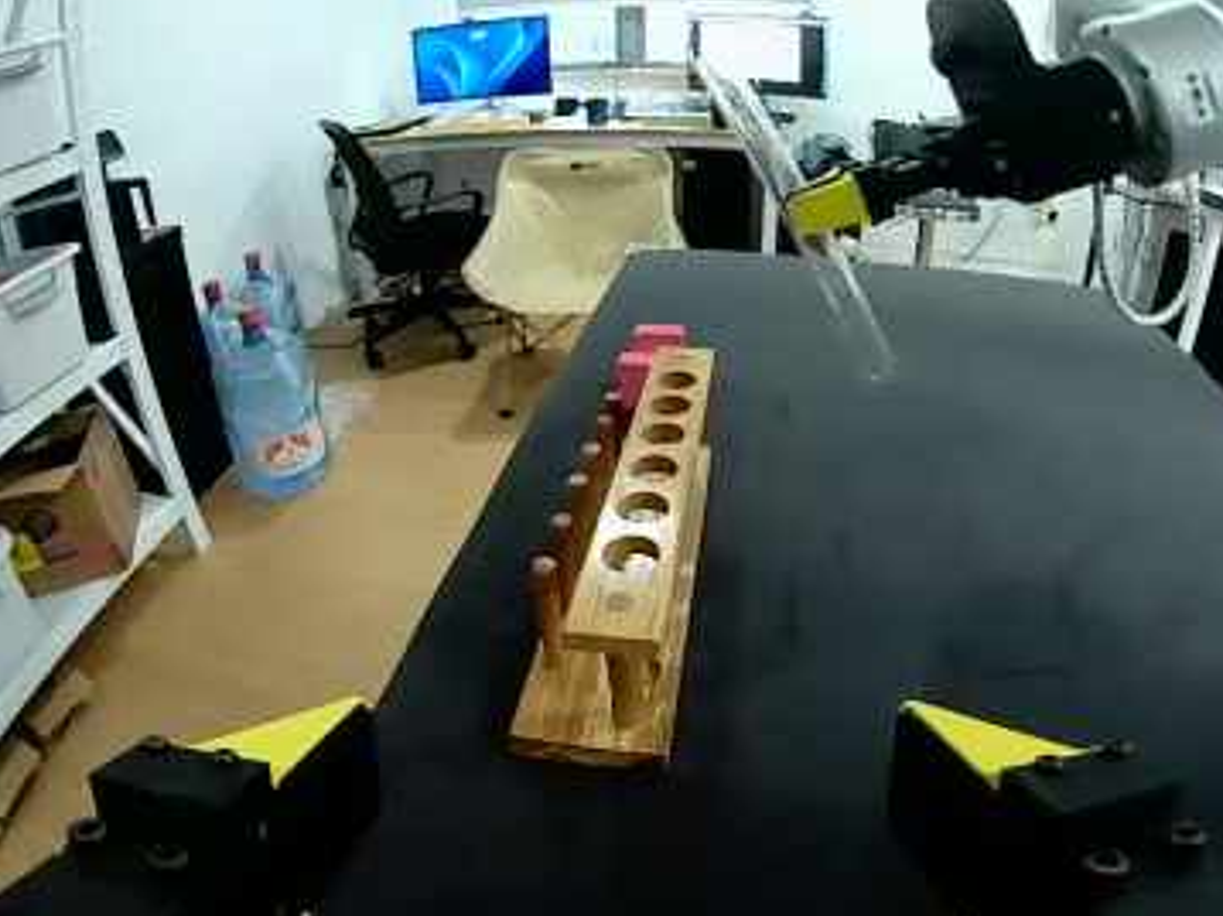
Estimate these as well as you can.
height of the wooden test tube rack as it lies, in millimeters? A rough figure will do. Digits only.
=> 86
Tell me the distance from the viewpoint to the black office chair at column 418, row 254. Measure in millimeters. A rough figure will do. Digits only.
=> 2136
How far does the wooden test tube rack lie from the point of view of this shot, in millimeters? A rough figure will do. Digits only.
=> 270
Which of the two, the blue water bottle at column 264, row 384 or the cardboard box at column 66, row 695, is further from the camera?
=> blue water bottle
